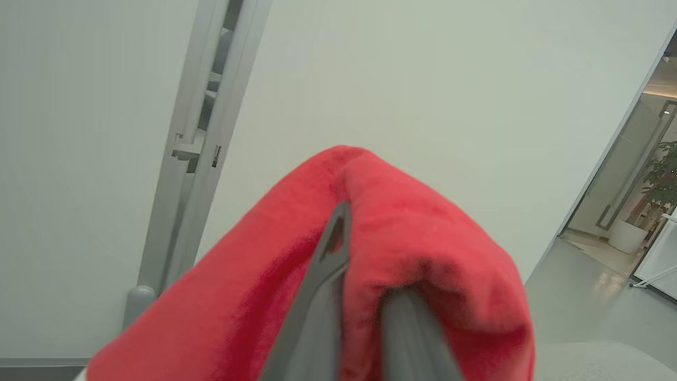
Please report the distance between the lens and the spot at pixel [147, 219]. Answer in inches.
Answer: Close to 19.3 in.
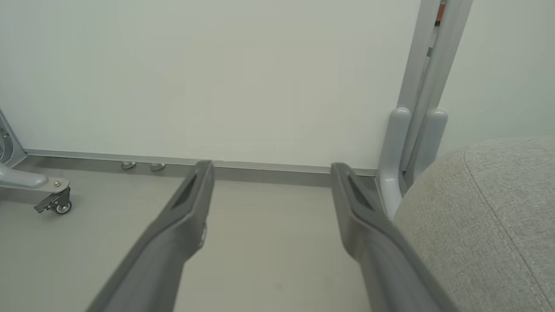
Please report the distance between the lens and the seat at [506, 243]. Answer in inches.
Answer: Close to 8.2 in.
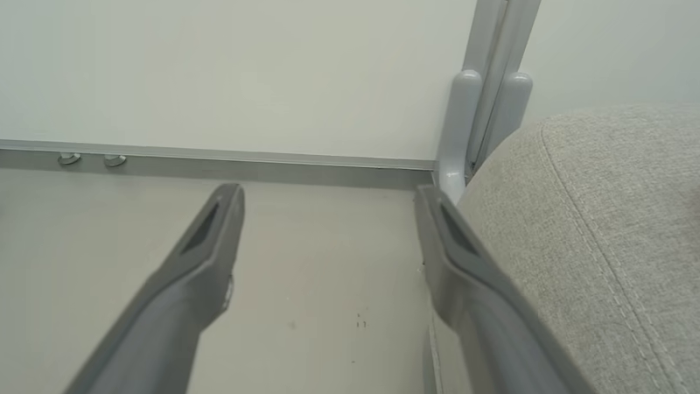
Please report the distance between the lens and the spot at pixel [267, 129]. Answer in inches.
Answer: Close to 24.6 in.
